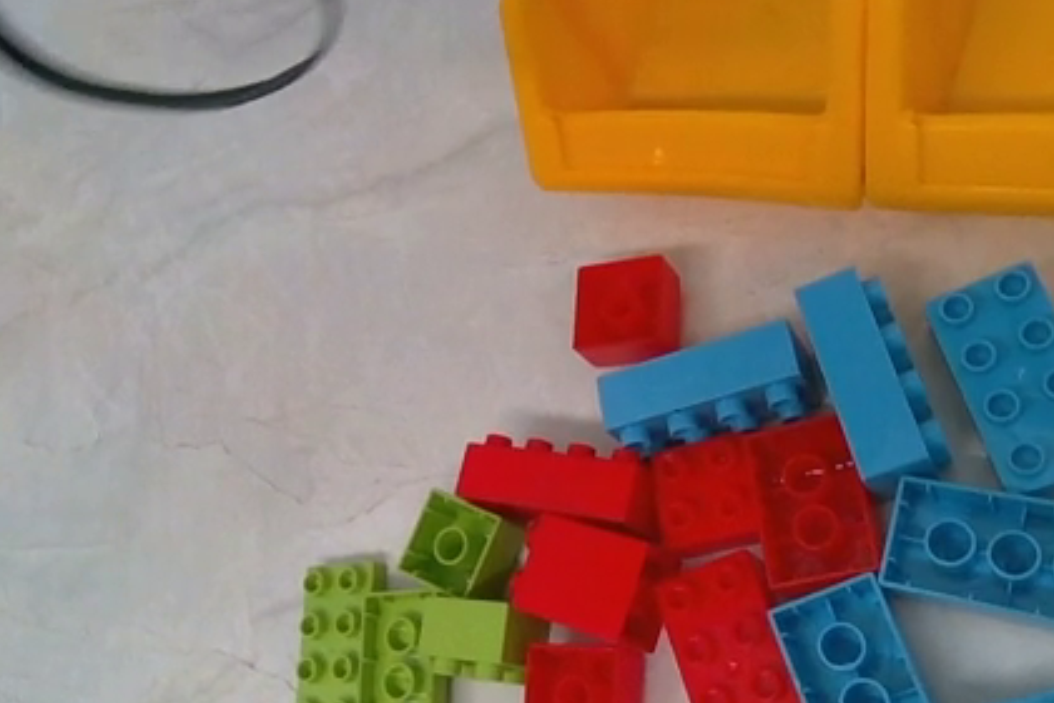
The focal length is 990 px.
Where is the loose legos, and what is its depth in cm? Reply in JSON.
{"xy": [731, 641], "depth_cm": 28.8}
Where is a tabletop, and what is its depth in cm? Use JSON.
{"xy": [119, 438], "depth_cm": 47.0}
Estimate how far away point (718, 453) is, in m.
0.306
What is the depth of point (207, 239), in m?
0.485
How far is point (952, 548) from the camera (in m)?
0.269
